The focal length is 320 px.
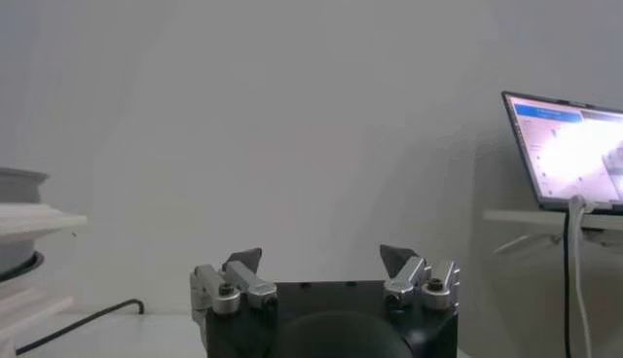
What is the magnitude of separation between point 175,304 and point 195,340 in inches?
4.76

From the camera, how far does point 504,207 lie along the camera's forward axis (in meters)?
0.693

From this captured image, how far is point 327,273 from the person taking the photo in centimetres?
61.2

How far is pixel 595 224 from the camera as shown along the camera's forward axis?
15.74 inches

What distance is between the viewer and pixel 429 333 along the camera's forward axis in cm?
12.7

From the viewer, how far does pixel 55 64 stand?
53.0cm

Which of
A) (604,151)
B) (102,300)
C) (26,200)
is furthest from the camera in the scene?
(604,151)

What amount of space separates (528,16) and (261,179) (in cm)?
71.0

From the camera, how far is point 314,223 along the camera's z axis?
2.008 feet

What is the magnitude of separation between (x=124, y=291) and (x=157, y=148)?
25.3 cm

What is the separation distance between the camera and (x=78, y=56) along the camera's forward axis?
0.537 m

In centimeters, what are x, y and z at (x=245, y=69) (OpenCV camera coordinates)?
(-12.6, -21.4, 59.4)

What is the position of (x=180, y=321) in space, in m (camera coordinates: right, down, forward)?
(-0.221, 0.227, 0.530)

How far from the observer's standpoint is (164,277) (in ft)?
1.837

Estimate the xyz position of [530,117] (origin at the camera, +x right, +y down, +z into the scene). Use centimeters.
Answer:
(42.5, -13.3, 62.4)

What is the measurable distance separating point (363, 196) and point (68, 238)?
0.524 meters

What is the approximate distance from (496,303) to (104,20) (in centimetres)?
92.4

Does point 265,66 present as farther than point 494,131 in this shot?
No

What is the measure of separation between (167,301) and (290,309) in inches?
19.93

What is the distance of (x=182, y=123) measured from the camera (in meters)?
0.571

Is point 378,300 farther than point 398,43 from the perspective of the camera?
No

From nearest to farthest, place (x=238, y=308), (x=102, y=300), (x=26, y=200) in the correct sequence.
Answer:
(x=238, y=308), (x=26, y=200), (x=102, y=300)
